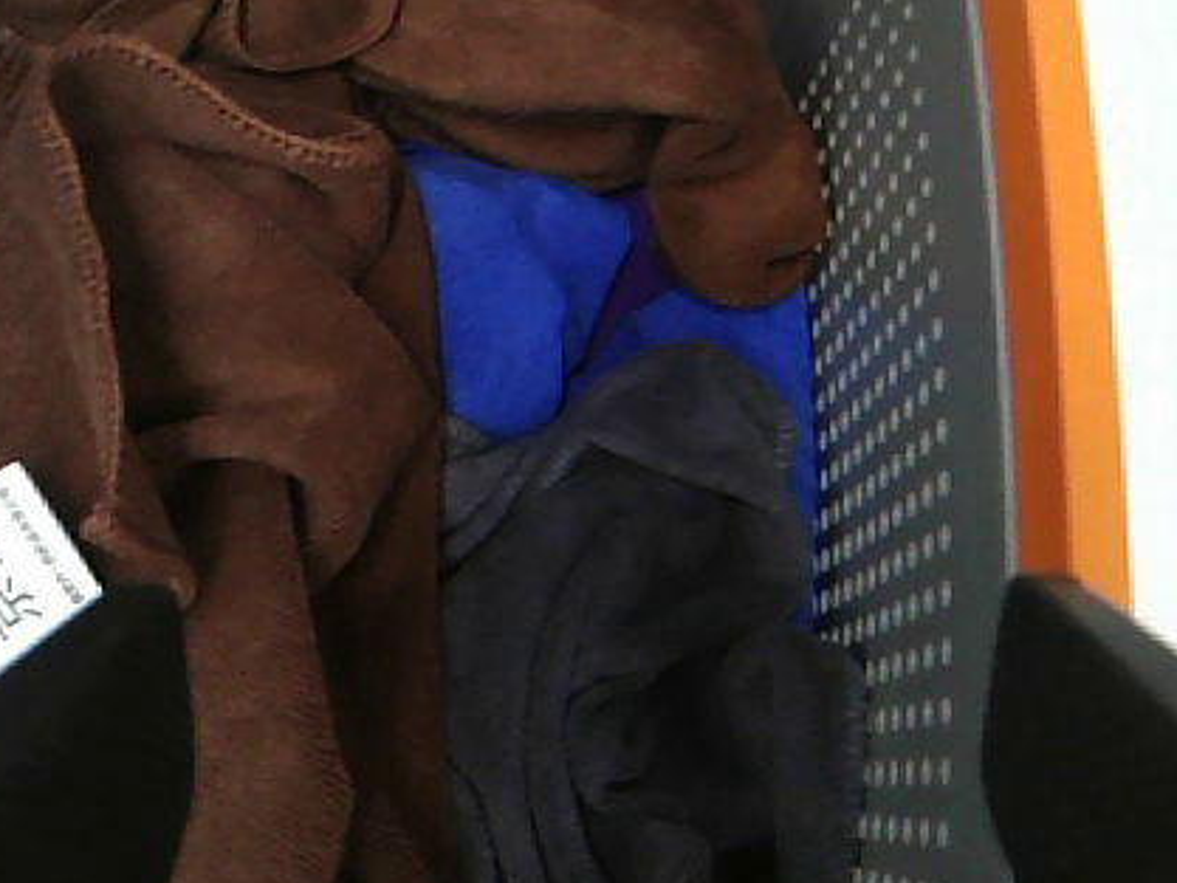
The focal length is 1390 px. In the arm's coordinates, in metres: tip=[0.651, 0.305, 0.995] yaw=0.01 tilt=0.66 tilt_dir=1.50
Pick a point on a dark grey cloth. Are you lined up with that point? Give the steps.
Dark grey cloth: at (636, 743)
Going straight down, the gripper lands at: (512, 717)
Gap right in the image ≈ 0.026 m
Gap up in the image ≈ -0.005 m
Image right, in the arm's axes = (cos(yaw), sin(yaw)) = (cos(0.01), sin(0.01)) = (1.000, 0.010)
Image up, in the arm's axes = (-sin(yaw), cos(yaw)) = (-0.010, 1.000)
Move = gap right × image right + gap up × image up = 0.026 × (1.000, 0.010) + (-0.005) × (-0.010, 1.000) = (0.026, -0.005) m
New position = tip + move = (0.651, 0.305) + (0.026, -0.005) = (0.677, 0.300) m
Distance to move = √(0.026² + (-0.005)²) = 0.026 m
Lined up (within 0.02 m)? 0.026 ≥ 0.02, so no
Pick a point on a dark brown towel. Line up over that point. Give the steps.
Dark brown towel: at (198, 210)
Going straight down, the gripper lands at: (512, 717)
Gap right in the image ≈ -0.068 m
Gap up in the image ≈ 0.098 m
Image right, in the arm's axes = (cos(yaw), sin(yaw)) = (cos(0.01), sin(0.01)) = (1.000, 0.010)
Image up, in the arm's axes = (-sin(yaw), cos(yaw)) = (-0.010, 1.000)
Move = gap right × image right + gap up × image up = -0.068 × (1.000, 0.010) + 0.098 × (-0.010, 1.000) = (-0.069, 0.097) m
New position = tip + move = (0.651, 0.305) + (-0.069, 0.097) = (0.582, 0.402) m
Distance to move = √((-0.069)² + 0.097²) = 0.119 m
Lined up before moving (within 0.02 m)? 0.119 ≥ 0.02, so no
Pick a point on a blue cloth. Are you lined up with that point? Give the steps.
Blue cloth: at (506, 280)
Going straight down, the gripper lands at: (512, 717)
Gap right in the image ≈ -0.004 m
Gap up in the image ≈ 0.102 m
Image right, in the arm's axes = (cos(yaw), sin(yaw)) = (cos(0.01), sin(0.01)) = (1.000, 0.010)
Image up, in the arm's axes = (-sin(yaw), cos(yaw)) = (-0.010, 1.000)
Move = gap right × image right + gap up × image up = -0.004 × (1.000, 0.010) + 0.102 × (-0.010, 1.000) = (-0.005, 0.102) m
New position = tip + move = (0.651, 0.305) + (-0.005, 0.102) = (0.646, 0.407) m
Distance to move = √((-0.005)² + 0.102²) = 0.102 m
Lined up (within 0.02 m)? 0.102 ≥ 0.02, so no
